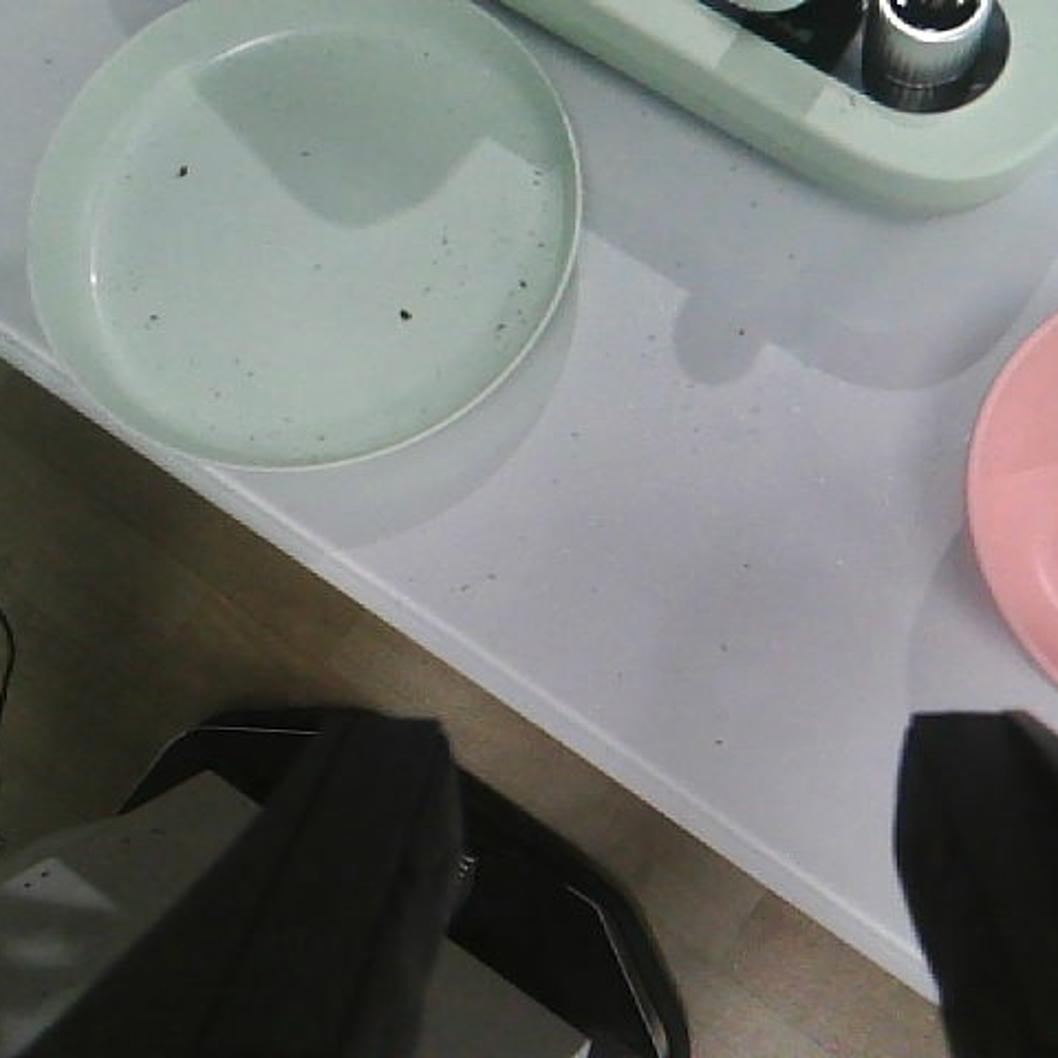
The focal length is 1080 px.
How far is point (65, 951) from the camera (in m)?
0.659
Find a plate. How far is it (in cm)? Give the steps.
Pixel: (303, 225)
Edge pixels: (29, 233), (576, 233)
Apparent size = 576 - 29 = 547 px
True size ≈ 18.3 cm
Distance = focal length * true size / apparent size = 1080 * 18.3 / 547 = 36.1 cm
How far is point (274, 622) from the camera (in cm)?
115.0
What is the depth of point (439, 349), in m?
0.362
